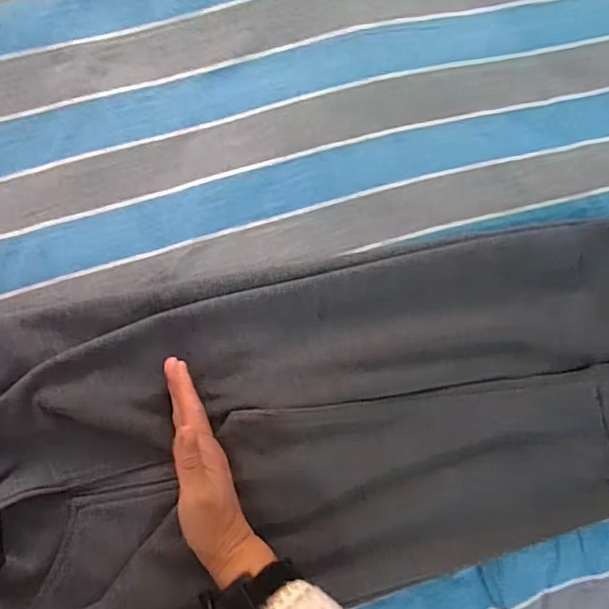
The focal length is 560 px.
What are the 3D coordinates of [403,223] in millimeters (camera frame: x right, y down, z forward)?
(96, -77, 564)

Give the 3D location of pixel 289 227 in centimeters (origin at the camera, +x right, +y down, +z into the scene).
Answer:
(-1.6, -7.3, 55.6)

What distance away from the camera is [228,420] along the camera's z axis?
49.5 cm

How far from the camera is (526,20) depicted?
0.623 meters

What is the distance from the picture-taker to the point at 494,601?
20.76 inches

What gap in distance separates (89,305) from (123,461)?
0.475 ft

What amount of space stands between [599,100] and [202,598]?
62.7 cm

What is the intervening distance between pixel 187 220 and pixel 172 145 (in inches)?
2.91

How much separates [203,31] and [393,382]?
385mm

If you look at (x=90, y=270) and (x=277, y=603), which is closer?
(x=277, y=603)

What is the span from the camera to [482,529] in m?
0.531

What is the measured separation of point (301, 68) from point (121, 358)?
0.332 m

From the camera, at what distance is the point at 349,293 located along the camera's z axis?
530 millimetres

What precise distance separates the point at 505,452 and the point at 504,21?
0.443 m

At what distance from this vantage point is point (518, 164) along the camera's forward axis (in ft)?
1.979

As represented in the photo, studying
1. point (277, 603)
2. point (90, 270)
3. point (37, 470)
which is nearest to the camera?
point (277, 603)

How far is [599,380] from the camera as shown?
55.5 cm

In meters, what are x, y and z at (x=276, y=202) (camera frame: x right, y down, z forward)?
(-0.030, -0.098, 0.559)

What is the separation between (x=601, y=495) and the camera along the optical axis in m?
0.544

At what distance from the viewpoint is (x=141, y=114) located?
0.548 m

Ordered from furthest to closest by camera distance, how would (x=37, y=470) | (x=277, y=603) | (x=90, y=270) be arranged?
(x=90, y=270) > (x=37, y=470) > (x=277, y=603)

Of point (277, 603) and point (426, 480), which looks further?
point (426, 480)
